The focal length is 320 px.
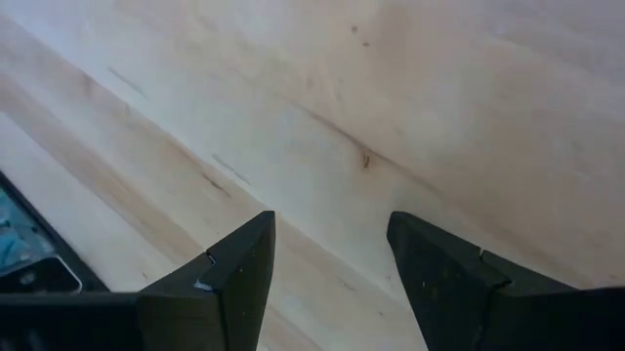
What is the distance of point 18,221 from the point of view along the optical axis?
25.8 cm

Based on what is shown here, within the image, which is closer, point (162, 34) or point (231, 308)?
point (231, 308)

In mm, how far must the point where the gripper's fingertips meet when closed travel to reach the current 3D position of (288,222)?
34

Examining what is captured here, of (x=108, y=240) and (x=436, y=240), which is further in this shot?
(x=108, y=240)

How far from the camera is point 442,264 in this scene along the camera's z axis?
74mm

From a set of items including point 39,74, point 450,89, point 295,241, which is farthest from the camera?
point 39,74

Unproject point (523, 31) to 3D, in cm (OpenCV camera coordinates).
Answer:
(5.6, -3.8, 8.3)

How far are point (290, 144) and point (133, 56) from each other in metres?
0.101

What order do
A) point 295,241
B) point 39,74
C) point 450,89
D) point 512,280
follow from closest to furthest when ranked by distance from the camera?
point 512,280 < point 450,89 < point 295,241 < point 39,74

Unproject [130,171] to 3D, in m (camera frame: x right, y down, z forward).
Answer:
(-0.105, -0.003, 0.184)

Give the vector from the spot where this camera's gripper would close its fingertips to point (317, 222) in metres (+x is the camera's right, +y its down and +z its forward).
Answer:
(-0.008, 0.001, 0.020)

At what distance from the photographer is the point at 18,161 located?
25.9 cm

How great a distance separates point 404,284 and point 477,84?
6.2cm

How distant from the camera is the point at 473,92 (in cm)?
9.1

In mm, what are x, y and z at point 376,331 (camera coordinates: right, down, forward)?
(26, 63, 127)

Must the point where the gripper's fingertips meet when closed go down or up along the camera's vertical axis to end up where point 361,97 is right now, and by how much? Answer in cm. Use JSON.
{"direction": "up", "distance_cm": 4.5}

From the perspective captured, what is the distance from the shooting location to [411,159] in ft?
0.344

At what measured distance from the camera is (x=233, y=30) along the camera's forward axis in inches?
4.98

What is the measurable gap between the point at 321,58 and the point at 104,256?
213 mm

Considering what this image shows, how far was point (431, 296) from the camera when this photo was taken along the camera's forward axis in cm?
8.0

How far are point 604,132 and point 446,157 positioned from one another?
0.123 feet

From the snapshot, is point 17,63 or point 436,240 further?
point 17,63

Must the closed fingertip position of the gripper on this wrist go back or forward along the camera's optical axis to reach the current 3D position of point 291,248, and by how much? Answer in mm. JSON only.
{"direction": "forward", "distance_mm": 30}

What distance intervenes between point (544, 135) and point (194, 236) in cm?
15.7

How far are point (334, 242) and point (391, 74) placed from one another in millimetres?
66

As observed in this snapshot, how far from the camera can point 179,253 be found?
179 millimetres

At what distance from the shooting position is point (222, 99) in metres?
0.138
